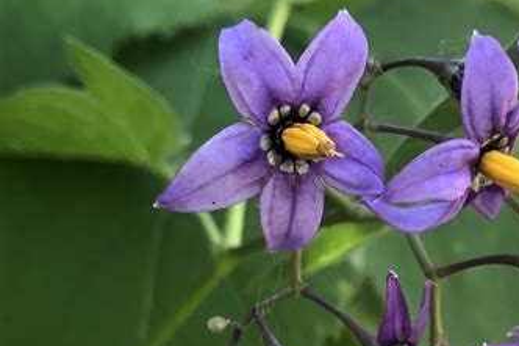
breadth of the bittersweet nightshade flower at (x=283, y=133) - 1.6 cm
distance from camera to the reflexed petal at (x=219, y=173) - 11.9 cm
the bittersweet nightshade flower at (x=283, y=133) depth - 12.2 cm
